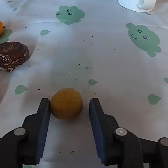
From the image, the width of the yellow fruit near column 67, row 103 is estimated at one inch.
The camera is separated from the yellow fruit near column 67, row 103 by four inches.
